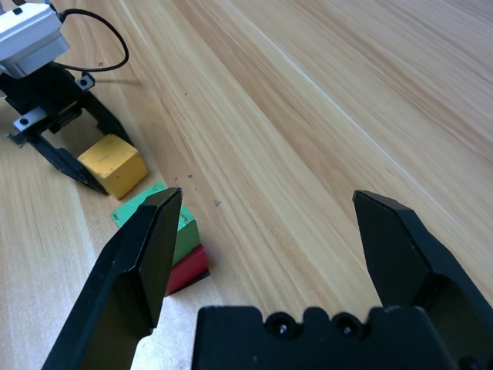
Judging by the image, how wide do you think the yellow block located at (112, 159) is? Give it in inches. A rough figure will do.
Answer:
2
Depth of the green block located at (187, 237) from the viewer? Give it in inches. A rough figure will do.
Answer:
8
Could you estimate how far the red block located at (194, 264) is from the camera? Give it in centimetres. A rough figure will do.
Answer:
23
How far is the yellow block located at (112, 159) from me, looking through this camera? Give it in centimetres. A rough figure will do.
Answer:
28
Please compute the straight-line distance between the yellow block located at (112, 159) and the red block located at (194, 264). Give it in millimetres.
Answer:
125
